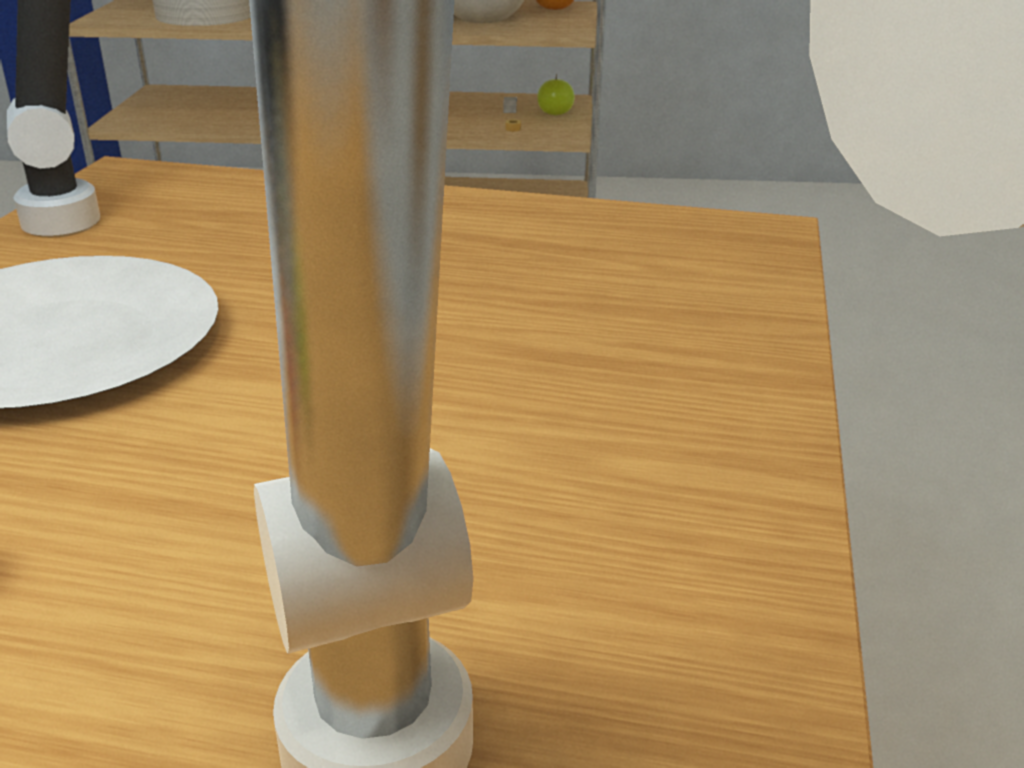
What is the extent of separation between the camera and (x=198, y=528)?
58.7 centimetres

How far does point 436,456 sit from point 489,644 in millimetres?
153

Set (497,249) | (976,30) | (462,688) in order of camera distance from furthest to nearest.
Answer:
(497,249), (462,688), (976,30)

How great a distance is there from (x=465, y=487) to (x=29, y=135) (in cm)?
54.3

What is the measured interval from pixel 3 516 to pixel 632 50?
8.750ft

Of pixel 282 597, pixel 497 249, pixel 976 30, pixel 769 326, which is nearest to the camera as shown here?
pixel 976 30

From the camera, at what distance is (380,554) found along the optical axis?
1.200 ft

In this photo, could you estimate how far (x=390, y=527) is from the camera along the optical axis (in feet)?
1.173

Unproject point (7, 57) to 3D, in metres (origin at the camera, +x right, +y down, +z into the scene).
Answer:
(-1.000, -0.647, 2.058)

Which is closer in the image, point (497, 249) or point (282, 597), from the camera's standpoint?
point (282, 597)

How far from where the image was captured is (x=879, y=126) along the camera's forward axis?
6.13 inches

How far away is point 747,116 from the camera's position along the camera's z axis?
305.1cm

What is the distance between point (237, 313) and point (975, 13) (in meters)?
0.732

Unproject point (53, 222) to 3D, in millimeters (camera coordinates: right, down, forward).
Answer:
(-409, -144, 926)

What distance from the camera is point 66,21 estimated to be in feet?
2.867

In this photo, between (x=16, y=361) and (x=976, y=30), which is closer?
(x=976, y=30)

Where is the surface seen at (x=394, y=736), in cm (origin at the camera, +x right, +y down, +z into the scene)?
(-4.8, 14.3, 42.0)

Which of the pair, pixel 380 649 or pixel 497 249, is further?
pixel 497 249

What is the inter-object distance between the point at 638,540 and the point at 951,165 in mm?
454

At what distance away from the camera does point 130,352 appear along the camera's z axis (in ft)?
2.461

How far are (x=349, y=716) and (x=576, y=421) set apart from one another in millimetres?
311

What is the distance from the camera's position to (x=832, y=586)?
0.551 meters

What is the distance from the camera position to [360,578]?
368 mm
